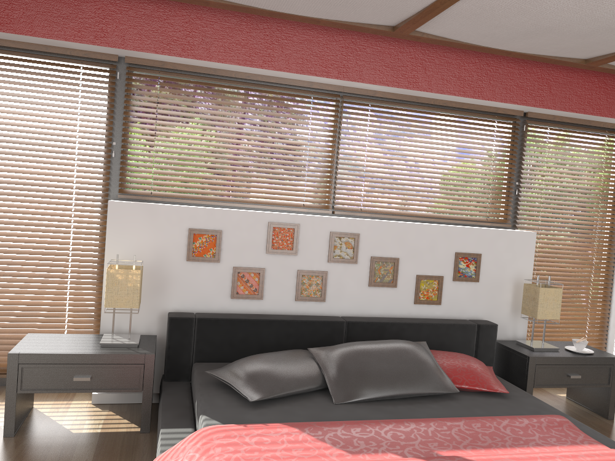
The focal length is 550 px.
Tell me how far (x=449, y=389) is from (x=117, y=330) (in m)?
1.93

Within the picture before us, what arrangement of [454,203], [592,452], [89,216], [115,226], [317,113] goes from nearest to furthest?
[592,452] < [115,226] < [89,216] < [317,113] < [454,203]

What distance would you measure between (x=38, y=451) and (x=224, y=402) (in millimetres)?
921

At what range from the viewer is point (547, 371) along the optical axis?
3481 millimetres

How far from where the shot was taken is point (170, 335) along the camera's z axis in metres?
3.13

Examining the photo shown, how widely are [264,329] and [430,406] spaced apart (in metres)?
1.07

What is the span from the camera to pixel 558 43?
3221 mm

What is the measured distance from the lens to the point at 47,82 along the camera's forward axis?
10.8 feet

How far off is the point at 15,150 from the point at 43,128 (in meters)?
0.23

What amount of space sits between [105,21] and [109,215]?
1.14 meters

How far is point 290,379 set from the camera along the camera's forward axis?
107 inches

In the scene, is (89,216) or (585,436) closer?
(585,436)

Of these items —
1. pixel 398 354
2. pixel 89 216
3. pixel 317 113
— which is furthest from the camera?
pixel 317 113

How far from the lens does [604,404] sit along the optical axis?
3.65 meters

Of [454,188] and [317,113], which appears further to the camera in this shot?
[454,188]

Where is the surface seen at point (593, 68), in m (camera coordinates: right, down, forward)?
(1.98, -1.12, 3.76)

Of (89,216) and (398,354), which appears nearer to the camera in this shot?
(398,354)

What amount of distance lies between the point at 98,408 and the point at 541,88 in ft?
12.0

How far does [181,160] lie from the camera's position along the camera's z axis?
359cm

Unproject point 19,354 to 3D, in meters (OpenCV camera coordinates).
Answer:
(-1.42, 0.61, 2.71)

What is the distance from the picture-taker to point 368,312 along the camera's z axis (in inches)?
143

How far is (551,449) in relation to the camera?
7.43 feet

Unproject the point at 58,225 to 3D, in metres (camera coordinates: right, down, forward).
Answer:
(-1.54, -0.03, 3.38)
